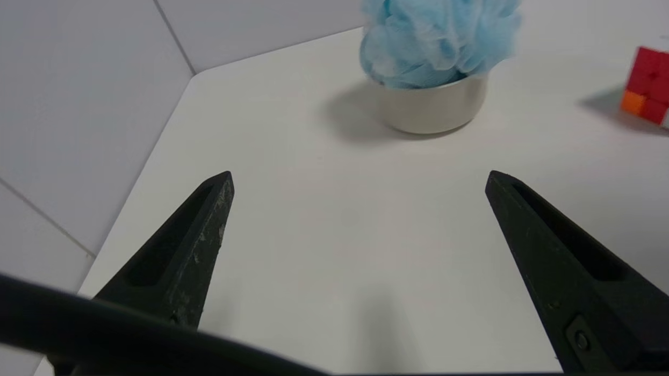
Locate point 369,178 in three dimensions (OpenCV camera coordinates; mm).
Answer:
(32, -9, 311)

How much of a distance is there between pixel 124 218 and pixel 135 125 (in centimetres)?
12.9

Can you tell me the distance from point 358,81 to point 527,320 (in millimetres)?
333

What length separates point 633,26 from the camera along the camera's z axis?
0.39 m

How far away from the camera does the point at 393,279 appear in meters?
0.24

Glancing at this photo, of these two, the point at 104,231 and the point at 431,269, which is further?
the point at 104,231

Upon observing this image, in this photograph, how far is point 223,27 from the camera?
57.5cm

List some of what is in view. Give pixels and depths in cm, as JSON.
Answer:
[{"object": "pouf", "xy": [438, 36], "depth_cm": 24.5}, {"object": "bowl", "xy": [432, 107], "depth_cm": 29.8}]

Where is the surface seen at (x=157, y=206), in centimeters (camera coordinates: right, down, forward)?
(-18.2, 1.9, 35.3)

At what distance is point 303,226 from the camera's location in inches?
11.35

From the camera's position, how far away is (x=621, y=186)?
24.5cm

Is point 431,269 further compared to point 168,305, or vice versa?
point 431,269

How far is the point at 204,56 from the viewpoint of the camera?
60.2cm

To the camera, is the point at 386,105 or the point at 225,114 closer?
the point at 386,105

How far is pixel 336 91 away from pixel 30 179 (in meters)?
0.32

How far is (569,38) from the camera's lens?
1.304 ft

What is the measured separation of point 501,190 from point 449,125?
22.1 cm

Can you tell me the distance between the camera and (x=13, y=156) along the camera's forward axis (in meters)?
0.26
